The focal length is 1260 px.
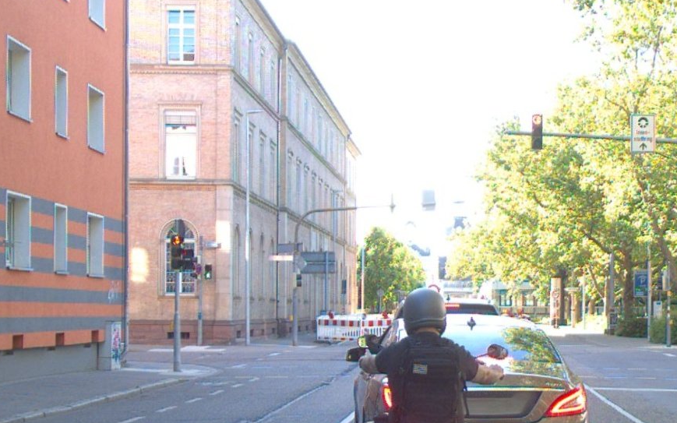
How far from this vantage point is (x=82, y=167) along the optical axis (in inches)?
1127

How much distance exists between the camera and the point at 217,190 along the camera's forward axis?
49202mm

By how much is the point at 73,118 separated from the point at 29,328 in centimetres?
510

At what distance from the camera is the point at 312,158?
7225 centimetres

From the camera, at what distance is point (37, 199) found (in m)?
25.7

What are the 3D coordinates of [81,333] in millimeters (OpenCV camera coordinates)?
(-5599, 2581, 28347)

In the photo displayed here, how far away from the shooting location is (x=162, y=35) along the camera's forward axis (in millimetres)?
49846

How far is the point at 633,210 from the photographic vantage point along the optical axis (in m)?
55.4

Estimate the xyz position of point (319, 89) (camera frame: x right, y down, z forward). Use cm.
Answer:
(-99, -665, 7323)

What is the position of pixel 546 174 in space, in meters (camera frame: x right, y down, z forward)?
(11.72, -2.02, 70.52)

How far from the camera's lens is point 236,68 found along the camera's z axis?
51.2m

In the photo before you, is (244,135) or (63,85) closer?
(63,85)

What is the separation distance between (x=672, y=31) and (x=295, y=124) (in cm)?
4304

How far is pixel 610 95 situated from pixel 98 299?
96.1ft

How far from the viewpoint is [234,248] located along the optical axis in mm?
49638

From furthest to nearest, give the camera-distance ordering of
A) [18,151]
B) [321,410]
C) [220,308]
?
[220,308] > [18,151] > [321,410]

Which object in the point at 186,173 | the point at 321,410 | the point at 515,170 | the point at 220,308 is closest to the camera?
the point at 321,410

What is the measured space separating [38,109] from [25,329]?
418 centimetres

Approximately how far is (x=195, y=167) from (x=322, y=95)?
26.6 m

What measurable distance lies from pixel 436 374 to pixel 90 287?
2298 centimetres

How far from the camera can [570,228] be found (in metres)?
71.6

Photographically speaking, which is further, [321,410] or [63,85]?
[63,85]

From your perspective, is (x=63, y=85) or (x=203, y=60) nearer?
(x=63, y=85)
